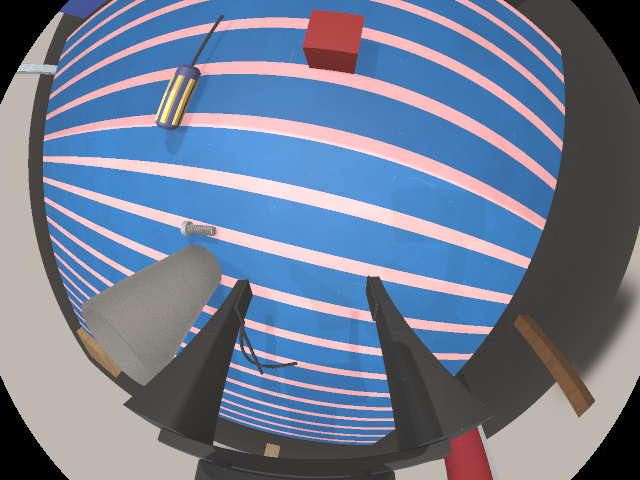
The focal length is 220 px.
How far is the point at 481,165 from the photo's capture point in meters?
0.13

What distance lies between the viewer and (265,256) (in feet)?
0.54

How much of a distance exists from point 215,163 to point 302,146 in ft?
0.22

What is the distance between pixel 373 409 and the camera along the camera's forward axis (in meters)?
0.24

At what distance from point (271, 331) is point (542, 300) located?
1788mm

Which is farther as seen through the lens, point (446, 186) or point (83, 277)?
point (83, 277)

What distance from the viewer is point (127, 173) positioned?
14.9 cm

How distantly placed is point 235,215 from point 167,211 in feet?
0.24

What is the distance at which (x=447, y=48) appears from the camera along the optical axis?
97 millimetres

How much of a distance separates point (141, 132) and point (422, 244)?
0.27 metres

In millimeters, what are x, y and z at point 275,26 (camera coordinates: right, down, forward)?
(-33, -159, 102)

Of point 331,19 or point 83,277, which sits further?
point 83,277

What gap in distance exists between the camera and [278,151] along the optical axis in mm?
138

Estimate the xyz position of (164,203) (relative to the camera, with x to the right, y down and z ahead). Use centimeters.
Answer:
(-13.9, -3.3, 15.7)

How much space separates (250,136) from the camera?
0.14 metres

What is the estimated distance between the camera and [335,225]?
0.501 feet

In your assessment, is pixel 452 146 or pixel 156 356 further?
pixel 452 146
